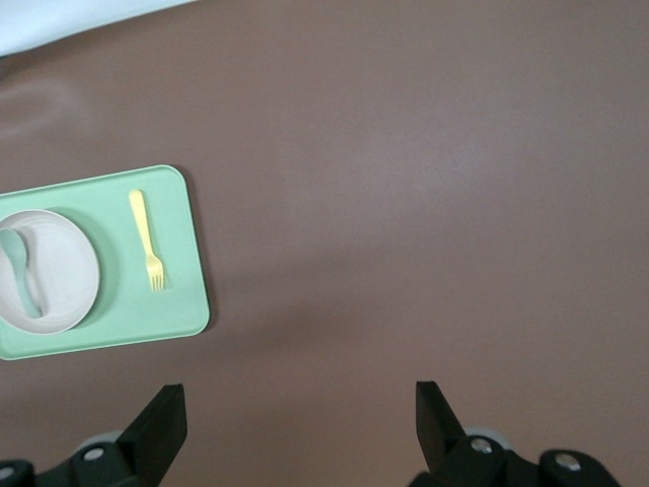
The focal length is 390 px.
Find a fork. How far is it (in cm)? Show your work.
Location: (147, 238)
Edge pixels: (135, 190), (160, 290)
Size in pixels = √((160 - 135)² + (290 - 190)²) = 103 px
True size ≈ 16.0 cm
Depth = focal length × true size / size in pixels = 390 × 16.0 / 103 = 60.6 cm
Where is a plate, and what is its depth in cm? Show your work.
Location: (61, 274)
Edge pixels: (50, 211), (50, 334)
Size in pixels = 334 - 211 = 123 px
True size ≈ 19.4 cm
Depth = focal length × true size / size in pixels = 390 × 19.4 / 123 = 61.5 cm
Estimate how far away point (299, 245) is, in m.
0.589
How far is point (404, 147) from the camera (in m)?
0.564
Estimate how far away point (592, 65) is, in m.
0.533
